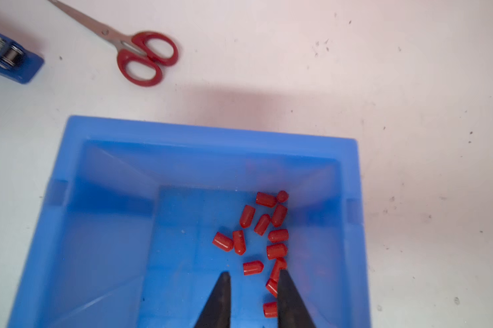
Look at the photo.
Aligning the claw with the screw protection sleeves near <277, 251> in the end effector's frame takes 1.8 centimetres right and 7.6 centimetres down.
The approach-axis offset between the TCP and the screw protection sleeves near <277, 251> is 8.3 centimetres.
